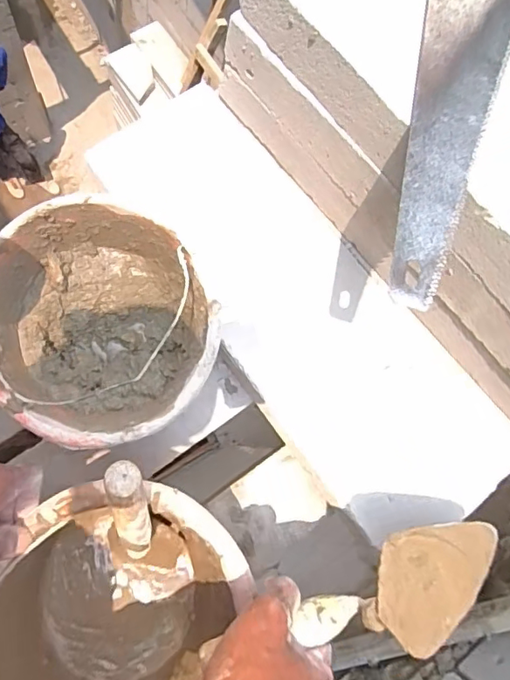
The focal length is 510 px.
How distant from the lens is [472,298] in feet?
1.76

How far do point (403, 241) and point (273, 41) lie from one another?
261mm

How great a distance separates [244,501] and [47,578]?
0.787 feet

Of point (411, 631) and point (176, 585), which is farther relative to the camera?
point (176, 585)

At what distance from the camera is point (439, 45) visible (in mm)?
445

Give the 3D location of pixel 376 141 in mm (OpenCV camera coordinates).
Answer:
(114, -193, 480)

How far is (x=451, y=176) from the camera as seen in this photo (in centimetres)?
43.0

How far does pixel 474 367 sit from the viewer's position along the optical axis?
0.64 metres

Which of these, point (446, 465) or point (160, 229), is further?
point (446, 465)

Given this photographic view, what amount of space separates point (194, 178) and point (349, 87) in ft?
0.86

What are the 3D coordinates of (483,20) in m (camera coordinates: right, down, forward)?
(0.211, -0.300, 0.460)

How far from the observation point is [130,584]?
0.61 meters

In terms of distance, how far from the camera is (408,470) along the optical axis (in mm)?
634

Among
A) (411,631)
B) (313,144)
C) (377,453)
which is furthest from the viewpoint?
(377,453)

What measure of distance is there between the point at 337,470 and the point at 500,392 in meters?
0.20

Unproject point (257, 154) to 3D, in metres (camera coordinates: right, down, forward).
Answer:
(0.003, -0.253, 0.655)

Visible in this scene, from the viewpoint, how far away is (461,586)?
52.5 cm

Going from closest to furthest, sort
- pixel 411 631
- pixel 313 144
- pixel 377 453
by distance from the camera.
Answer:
pixel 411 631
pixel 313 144
pixel 377 453

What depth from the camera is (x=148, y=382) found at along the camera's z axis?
0.56m

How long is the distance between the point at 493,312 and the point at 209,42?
213.5cm

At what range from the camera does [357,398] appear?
2.113 feet

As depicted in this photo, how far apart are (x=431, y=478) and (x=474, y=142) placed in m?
0.36
